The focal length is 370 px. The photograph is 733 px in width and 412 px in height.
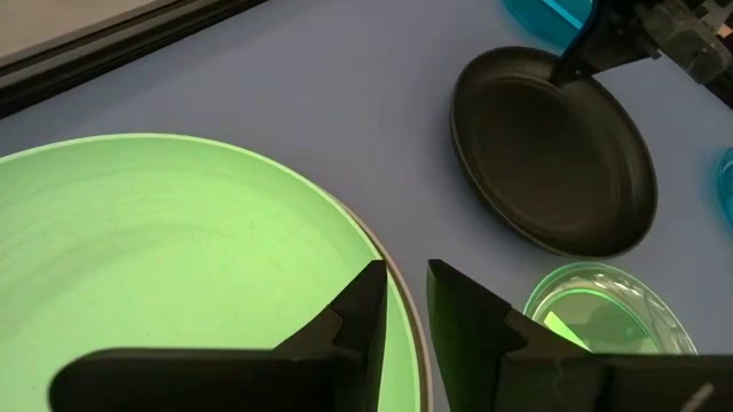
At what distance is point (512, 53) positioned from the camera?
345 mm

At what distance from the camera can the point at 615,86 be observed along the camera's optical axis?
402 mm

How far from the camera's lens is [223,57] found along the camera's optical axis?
28.2 cm

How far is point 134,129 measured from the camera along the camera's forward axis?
0.242 meters

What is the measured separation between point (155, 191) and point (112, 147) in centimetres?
3.2

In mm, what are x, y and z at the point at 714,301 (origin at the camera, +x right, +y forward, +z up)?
(298, 318, -80)

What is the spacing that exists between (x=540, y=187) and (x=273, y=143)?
0.219 m

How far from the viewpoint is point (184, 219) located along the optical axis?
223 millimetres

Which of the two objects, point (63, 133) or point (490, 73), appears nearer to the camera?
point (63, 133)

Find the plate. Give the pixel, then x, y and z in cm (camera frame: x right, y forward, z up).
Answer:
[550, 149], at (16.1, 33.0, 5.4)

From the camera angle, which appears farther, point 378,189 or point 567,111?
point 567,111

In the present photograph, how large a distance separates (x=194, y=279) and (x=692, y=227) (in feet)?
1.407

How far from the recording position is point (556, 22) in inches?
16.18

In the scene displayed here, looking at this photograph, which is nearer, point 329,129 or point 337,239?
point 337,239

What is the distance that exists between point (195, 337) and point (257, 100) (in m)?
0.169

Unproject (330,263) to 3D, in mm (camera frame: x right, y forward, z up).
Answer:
(-23, 220, -32)

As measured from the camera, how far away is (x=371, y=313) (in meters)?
0.071

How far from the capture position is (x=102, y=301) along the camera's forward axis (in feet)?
0.656
